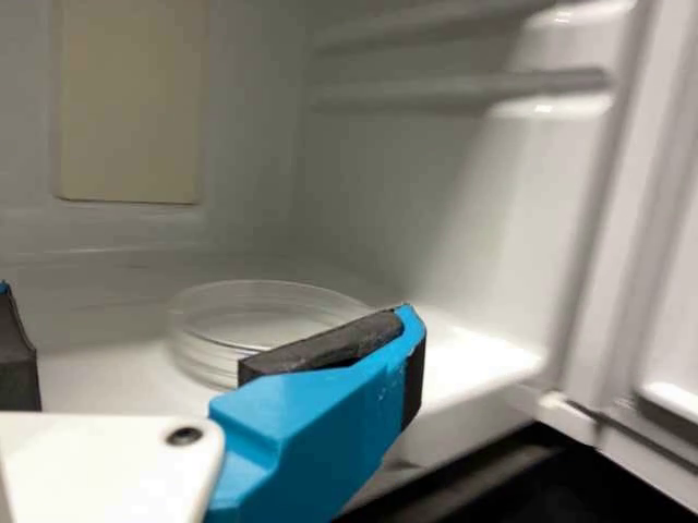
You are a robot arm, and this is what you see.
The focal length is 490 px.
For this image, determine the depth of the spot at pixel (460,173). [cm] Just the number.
27.6
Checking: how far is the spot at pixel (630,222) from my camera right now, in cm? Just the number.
21.5
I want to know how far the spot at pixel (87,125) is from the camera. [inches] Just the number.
12.9
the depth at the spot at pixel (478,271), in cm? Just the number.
27.1
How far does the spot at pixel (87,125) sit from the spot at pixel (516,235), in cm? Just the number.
28.1
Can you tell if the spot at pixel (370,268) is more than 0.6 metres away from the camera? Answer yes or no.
no
